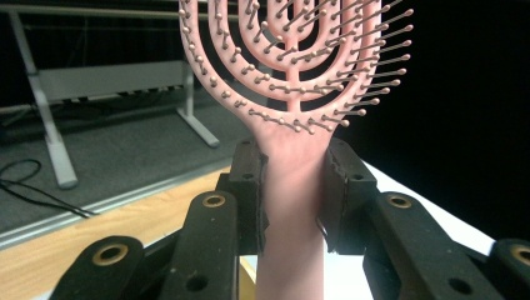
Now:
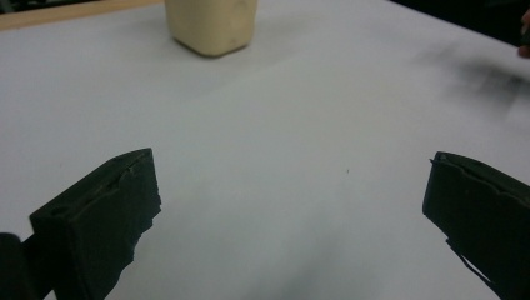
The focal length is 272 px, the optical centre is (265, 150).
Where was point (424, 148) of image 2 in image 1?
out of view
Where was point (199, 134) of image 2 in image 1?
out of view
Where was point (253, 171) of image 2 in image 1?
out of view
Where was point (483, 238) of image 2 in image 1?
on the gripper
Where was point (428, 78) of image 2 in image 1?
out of view
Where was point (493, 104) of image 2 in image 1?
out of view
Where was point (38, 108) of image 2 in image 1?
out of view
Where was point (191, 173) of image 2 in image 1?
out of view
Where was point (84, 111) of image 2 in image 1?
out of view
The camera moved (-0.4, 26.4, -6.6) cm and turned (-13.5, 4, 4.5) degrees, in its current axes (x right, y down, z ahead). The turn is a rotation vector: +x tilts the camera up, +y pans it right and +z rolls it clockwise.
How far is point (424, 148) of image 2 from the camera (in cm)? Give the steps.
Match in image 1: out of view, so can't triangulate
Depth ≈ 25.3 cm
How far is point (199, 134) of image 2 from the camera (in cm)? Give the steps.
Match in image 1: out of view, so can't triangulate
Depth ≈ 22.4 cm
